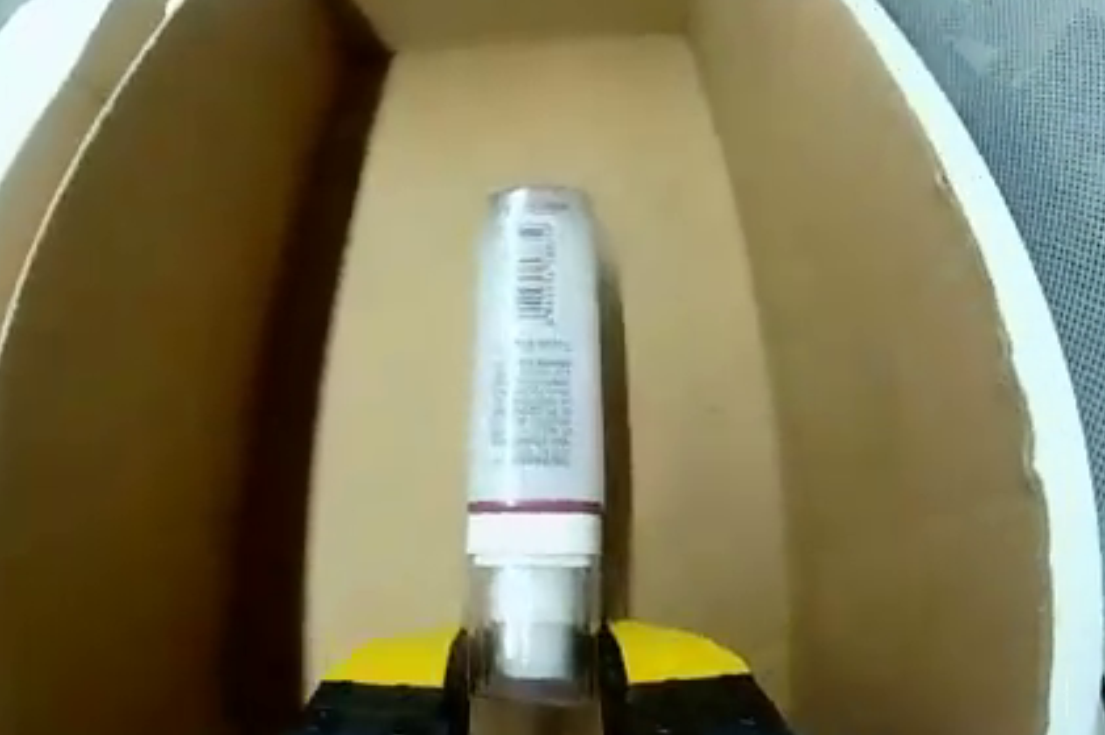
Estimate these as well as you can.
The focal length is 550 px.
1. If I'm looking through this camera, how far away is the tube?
About 4.5 inches from the camera.
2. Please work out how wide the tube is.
I'd put it at 1.1 inches.
